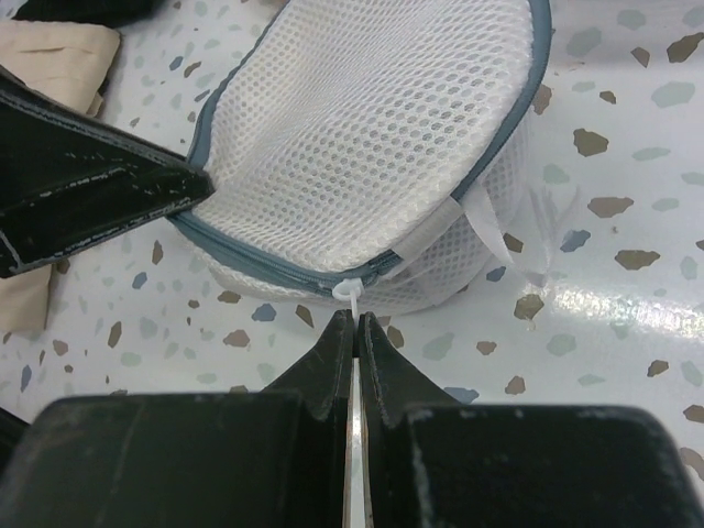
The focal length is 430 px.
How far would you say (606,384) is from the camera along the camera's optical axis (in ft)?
0.683

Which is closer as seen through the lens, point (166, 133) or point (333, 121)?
point (333, 121)

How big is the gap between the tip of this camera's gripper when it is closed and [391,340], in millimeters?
107

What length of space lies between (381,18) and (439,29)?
35mm

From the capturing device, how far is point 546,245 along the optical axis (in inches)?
9.17

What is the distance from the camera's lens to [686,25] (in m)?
0.231

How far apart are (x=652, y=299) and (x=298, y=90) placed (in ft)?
0.638

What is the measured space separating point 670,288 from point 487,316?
87 mm

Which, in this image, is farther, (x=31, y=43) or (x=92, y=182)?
(x=31, y=43)

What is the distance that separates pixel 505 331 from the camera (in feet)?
0.756

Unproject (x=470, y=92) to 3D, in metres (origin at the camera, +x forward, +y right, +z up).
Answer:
(0.134, 0.034, 0.055)

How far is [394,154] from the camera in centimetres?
14.2

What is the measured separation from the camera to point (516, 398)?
8.72 inches

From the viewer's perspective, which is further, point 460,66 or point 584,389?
point 584,389

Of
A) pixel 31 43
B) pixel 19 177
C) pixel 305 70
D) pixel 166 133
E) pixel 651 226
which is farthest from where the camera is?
pixel 31 43

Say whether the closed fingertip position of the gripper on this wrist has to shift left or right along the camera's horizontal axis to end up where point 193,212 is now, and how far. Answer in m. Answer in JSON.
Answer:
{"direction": "left", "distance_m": 0.074}

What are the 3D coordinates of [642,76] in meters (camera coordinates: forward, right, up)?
(0.234, 0.154, 0.106)

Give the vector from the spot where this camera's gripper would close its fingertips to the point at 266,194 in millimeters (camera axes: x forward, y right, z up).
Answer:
(21, -36, 48)

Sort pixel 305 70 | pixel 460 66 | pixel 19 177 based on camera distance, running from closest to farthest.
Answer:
1. pixel 460 66
2. pixel 19 177
3. pixel 305 70

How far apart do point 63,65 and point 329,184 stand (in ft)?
1.209

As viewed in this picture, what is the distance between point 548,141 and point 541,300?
92 millimetres

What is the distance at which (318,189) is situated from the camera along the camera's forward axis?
0.156 meters

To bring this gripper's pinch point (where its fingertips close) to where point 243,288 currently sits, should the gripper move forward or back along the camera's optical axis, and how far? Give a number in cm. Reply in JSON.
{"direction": "forward", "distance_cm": 2.7}

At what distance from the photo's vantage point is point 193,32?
38.0 cm

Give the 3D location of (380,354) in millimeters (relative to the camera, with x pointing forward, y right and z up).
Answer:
(104, 5, -20)

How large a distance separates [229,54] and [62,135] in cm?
23.3

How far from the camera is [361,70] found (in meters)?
0.165
